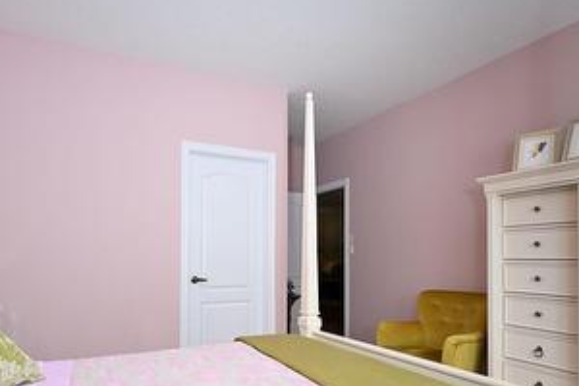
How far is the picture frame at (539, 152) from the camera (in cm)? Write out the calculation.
Opposite edges: (514, 148), (558, 148)
Actual span ~ 27.2 cm
Span in pixels = 558 - 514 = 44 px
Focal length ~ 430 px
Depth = focal length * actual span / span in pixels = 430 * 27.2 / 44 = 265.8 cm
